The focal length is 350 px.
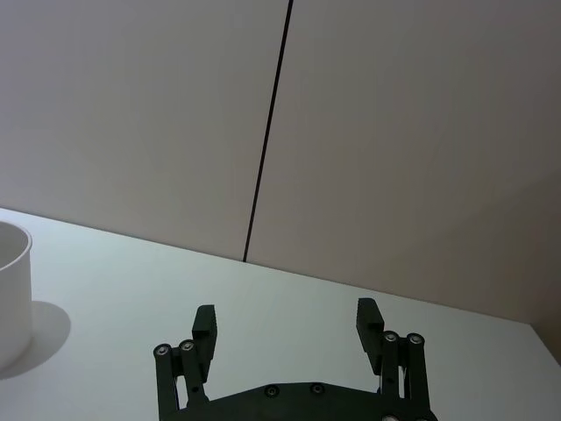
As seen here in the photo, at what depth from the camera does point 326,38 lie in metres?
0.355

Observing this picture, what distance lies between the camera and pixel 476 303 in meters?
0.492

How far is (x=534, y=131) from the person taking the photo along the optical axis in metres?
0.368

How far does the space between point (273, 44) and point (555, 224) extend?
1.299ft

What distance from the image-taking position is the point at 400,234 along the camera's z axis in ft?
1.488

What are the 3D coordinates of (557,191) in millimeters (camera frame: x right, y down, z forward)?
(323, -22, 396)

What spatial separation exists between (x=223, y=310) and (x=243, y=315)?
24 millimetres

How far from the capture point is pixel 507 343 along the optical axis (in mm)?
459

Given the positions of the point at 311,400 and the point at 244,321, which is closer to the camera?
the point at 311,400

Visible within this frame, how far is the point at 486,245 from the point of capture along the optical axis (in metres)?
0.444

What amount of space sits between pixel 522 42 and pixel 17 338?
544mm

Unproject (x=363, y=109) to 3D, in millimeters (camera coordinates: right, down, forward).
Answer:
(95, -113, 384)

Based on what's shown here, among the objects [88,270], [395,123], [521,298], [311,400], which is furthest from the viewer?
[521,298]

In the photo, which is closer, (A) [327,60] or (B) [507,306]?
(A) [327,60]

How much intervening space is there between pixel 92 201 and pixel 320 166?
323mm

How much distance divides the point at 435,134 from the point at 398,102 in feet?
0.187

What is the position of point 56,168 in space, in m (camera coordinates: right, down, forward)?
(-0.302, -0.057, 0.467)

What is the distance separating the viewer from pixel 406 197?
1.403 feet

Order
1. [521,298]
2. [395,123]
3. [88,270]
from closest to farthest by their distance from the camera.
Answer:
[395,123] → [88,270] → [521,298]

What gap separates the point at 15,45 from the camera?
39.3cm

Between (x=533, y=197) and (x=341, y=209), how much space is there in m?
0.224

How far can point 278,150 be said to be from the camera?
0.420 m
